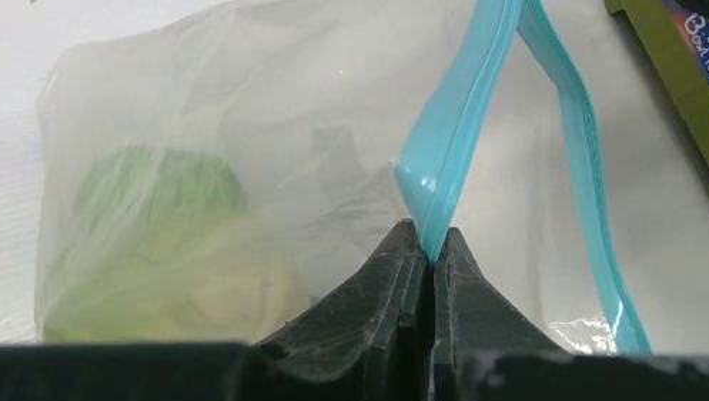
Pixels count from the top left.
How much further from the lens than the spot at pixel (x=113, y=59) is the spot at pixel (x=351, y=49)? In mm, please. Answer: ~59 millimetres
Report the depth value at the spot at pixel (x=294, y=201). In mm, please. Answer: ~389 millimetres
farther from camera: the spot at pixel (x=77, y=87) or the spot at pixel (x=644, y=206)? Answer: the spot at pixel (x=644, y=206)
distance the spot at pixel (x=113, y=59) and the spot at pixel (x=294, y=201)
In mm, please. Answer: ~134 millimetres
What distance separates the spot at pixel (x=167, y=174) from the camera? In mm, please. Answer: ~373 millimetres
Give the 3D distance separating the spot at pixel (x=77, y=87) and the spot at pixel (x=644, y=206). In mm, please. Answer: ~390 millimetres
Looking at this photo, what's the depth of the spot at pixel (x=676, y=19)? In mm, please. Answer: ~428 millimetres
